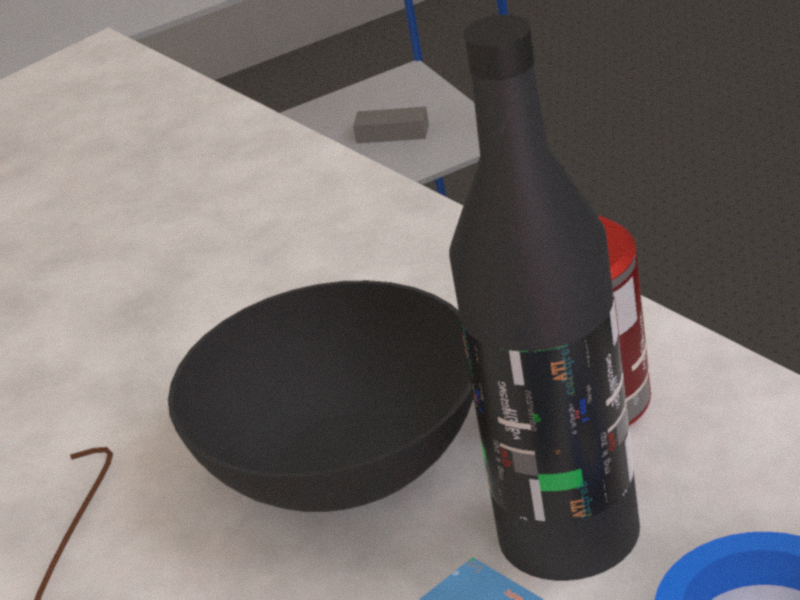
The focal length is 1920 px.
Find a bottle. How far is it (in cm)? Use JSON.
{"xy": [540, 331], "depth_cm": 90.3}
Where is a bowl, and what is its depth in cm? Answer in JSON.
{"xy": [325, 394], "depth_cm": 114.1}
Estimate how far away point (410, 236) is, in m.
1.285
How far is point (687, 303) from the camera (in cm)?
270.0
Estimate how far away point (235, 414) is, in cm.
111.8
